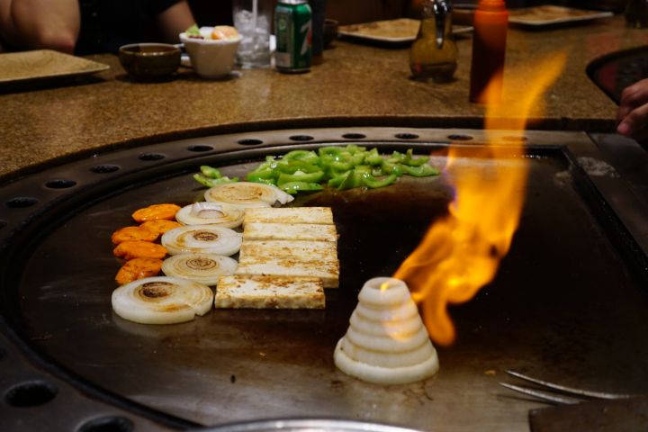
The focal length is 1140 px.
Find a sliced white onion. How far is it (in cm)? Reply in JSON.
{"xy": [386, 337], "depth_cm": 93.9}
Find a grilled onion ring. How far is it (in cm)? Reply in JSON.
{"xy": [162, 301], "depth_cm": 103.0}
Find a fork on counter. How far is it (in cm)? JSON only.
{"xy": [559, 391], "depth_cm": 93.1}
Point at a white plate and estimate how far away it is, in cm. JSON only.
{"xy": [390, 31], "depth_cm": 231.6}
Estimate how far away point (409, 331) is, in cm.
94.0
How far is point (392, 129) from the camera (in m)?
1.592
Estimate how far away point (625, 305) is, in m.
1.068
